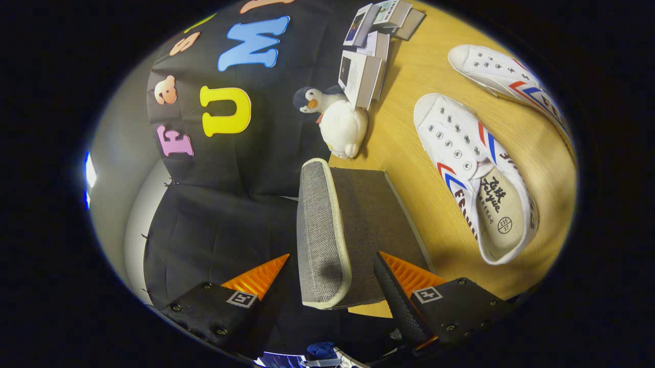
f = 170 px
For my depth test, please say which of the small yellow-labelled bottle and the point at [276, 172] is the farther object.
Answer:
no small yellow-labelled bottle visible
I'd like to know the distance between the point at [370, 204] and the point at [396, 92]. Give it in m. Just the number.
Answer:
0.284
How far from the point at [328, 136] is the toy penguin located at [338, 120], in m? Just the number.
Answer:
0.065
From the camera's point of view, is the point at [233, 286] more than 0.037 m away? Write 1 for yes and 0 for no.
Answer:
1
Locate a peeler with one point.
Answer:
not in the image
